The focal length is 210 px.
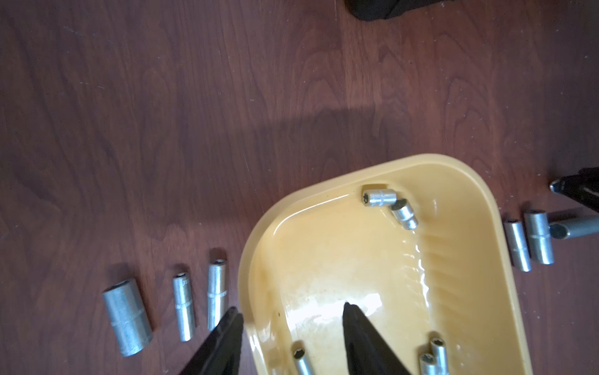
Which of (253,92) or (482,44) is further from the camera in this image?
(482,44)

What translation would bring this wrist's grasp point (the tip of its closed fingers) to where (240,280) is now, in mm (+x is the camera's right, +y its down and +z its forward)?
(-31, -4, 19)

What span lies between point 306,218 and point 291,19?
0.159 m

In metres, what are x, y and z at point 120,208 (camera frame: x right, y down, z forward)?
(-0.136, 0.013, 0.162)

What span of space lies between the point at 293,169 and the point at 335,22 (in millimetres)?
127

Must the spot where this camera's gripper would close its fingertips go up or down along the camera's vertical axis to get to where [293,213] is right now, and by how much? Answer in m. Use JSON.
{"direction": "up", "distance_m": 0.032}

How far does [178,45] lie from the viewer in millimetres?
166

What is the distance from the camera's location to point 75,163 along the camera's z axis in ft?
0.518

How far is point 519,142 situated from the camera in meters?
0.210

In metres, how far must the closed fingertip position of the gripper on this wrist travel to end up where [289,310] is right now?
0.094

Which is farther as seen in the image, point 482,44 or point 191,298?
point 482,44

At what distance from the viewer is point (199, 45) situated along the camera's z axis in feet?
0.552

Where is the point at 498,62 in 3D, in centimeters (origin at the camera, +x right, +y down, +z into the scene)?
(19.9, -11.8, 20.6)

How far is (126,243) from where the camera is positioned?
163mm

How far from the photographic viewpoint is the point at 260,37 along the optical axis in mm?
175

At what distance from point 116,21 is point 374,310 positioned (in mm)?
305

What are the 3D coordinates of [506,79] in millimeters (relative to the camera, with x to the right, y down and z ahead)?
(209, -103, 207)

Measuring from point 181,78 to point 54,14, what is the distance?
0.096 m

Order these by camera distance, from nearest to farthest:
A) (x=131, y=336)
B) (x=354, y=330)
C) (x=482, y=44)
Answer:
1. (x=354, y=330)
2. (x=131, y=336)
3. (x=482, y=44)

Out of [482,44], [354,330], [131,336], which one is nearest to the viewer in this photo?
[354,330]

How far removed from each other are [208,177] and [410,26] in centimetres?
22.2

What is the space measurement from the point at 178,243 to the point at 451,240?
0.222 m

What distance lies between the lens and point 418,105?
0.642 feet

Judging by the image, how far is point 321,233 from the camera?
0.181 metres

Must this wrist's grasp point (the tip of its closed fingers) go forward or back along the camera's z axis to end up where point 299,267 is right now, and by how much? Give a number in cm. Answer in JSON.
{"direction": "forward", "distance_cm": 8.3}

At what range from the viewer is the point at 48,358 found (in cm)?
15.8

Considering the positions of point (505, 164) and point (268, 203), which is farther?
point (505, 164)
